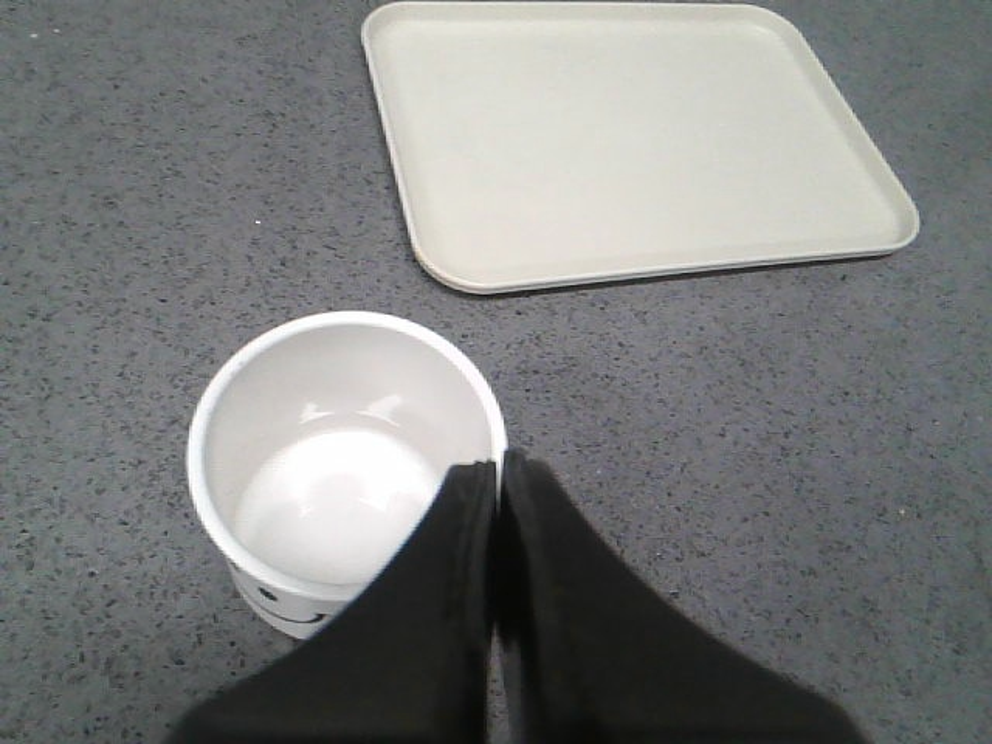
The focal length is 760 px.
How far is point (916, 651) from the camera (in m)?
0.320
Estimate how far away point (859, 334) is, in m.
0.408
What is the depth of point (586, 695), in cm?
6.2
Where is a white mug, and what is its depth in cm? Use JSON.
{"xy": [329, 430], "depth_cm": 31.1}
